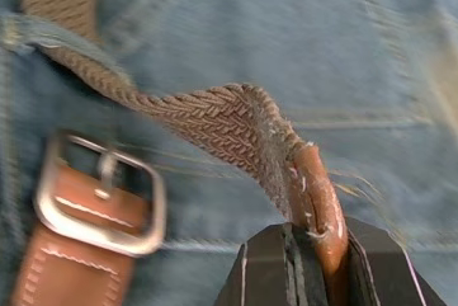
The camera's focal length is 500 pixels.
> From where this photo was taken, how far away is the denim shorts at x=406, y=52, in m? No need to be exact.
0.35 metres.
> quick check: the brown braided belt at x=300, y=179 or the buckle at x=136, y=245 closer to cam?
The brown braided belt.
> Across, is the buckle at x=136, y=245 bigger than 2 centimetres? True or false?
True.
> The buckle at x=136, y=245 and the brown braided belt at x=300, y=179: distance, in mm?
95 millimetres.
